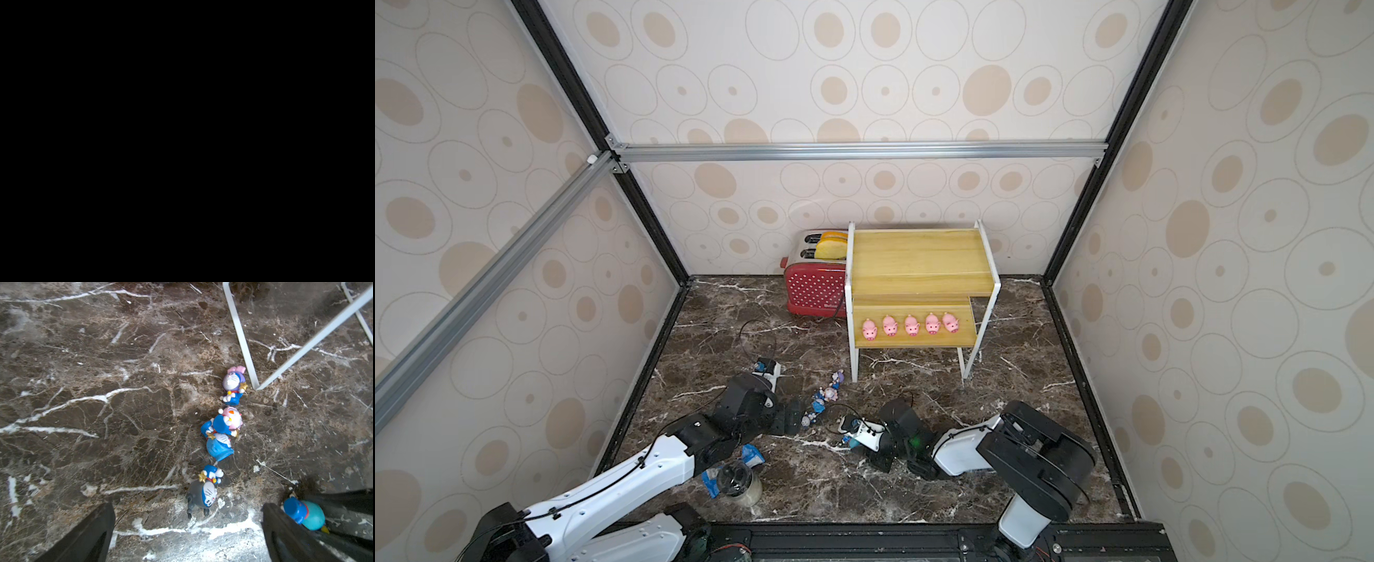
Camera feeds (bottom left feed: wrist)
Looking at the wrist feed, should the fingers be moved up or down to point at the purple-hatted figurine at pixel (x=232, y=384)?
up

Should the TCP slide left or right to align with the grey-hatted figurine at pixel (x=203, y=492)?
right

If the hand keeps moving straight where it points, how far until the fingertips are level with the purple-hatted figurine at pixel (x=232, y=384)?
about 5.7 in

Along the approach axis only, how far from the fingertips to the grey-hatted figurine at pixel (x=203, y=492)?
about 2.0 in

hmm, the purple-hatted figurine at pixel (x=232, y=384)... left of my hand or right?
right

